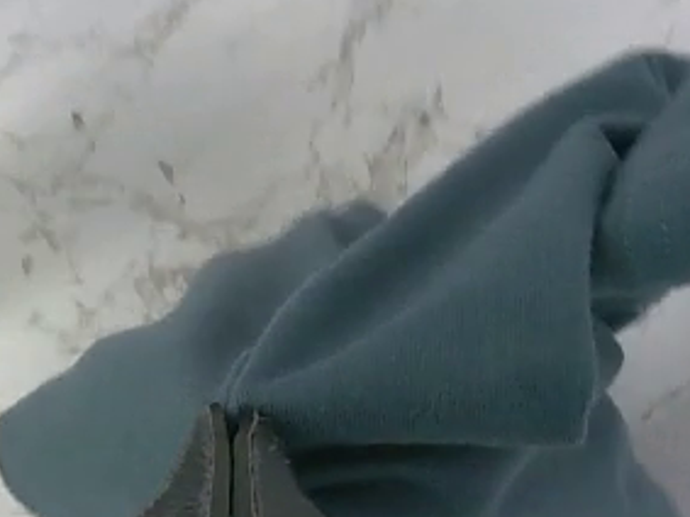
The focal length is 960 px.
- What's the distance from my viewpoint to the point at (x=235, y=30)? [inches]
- 21.2 in
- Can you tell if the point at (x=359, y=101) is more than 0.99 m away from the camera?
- No
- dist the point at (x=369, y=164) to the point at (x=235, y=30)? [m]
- 0.114 m
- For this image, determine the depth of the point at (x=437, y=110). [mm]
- 510 mm
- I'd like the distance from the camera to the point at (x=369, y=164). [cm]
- 50.4 cm
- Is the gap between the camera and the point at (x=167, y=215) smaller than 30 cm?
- No
